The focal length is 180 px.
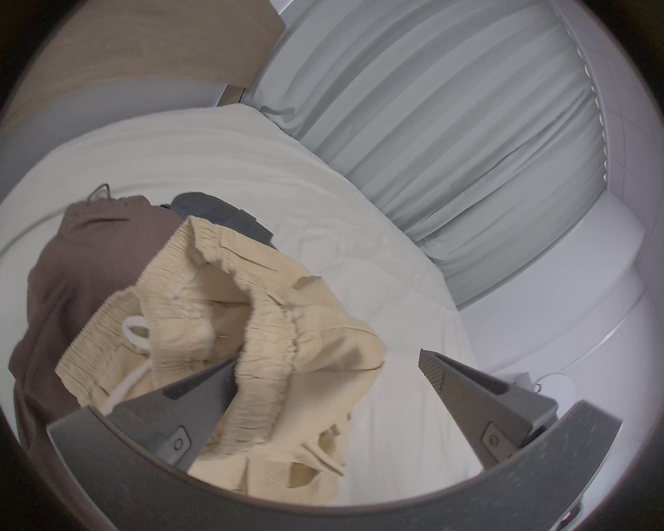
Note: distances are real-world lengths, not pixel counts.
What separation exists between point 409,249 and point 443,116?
32.26 inches

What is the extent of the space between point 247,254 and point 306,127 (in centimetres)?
99.8

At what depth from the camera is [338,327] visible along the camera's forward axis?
0.116m

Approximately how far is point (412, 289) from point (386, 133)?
2.821 feet

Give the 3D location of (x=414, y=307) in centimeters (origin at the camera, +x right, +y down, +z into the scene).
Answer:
(29.1, 14.8, 59.1)

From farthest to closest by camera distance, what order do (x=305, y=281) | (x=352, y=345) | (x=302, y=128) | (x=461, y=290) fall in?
(x=461, y=290) → (x=302, y=128) → (x=305, y=281) → (x=352, y=345)

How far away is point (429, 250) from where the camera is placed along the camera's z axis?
1.357m

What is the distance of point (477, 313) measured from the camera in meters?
1.683

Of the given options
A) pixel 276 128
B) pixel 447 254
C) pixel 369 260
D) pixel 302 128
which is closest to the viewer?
pixel 369 260

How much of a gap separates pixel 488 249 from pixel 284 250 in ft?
5.866

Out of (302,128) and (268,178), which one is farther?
(302,128)

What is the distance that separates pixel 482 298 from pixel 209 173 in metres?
2.497

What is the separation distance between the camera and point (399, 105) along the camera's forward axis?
28.05 inches

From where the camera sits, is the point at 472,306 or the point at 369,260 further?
the point at 472,306

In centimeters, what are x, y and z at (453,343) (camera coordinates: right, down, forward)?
(58.5, 37.1, 71.5)

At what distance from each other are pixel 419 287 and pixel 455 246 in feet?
2.862

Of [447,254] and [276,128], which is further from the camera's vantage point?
[447,254]

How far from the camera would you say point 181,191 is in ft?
0.719

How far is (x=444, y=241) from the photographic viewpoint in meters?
1.301

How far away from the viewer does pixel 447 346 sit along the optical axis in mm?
621

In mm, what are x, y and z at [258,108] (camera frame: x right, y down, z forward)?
(-376, -812, 698)

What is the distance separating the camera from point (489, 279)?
1.520m

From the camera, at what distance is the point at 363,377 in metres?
0.104
